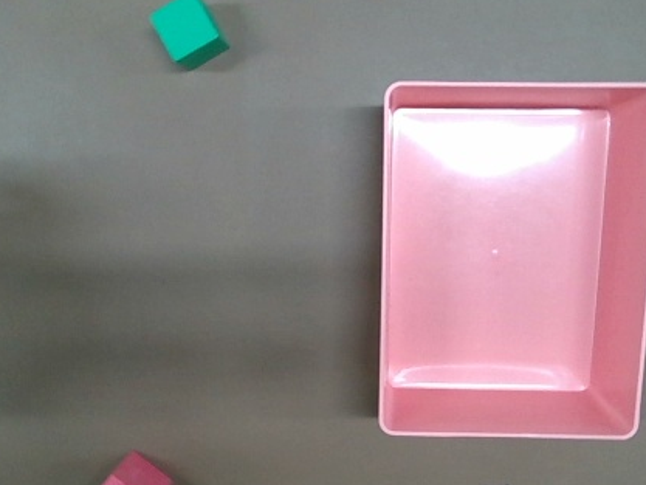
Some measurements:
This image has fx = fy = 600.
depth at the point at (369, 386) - 0.655m
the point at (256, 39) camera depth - 0.620m
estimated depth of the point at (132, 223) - 0.655m
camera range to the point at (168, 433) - 0.682m
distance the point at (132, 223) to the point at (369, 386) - 0.313m
